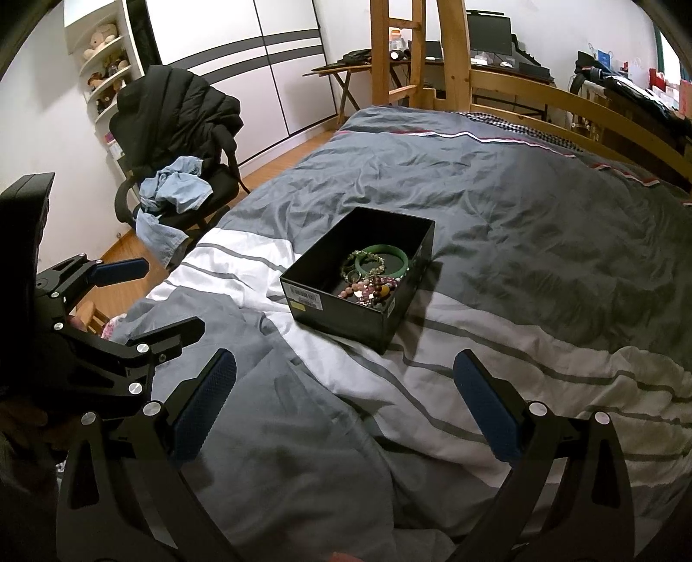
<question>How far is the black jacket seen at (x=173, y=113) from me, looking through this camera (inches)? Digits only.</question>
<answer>35.6</answer>
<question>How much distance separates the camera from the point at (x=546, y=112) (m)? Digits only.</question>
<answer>1.167</answer>
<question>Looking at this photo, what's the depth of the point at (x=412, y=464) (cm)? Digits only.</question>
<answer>19.3</answer>
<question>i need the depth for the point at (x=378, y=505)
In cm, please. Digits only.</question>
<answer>12.1</answer>
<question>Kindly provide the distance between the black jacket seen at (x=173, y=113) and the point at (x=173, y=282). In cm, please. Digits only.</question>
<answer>107.0</answer>
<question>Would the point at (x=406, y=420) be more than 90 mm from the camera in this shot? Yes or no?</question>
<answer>yes</answer>
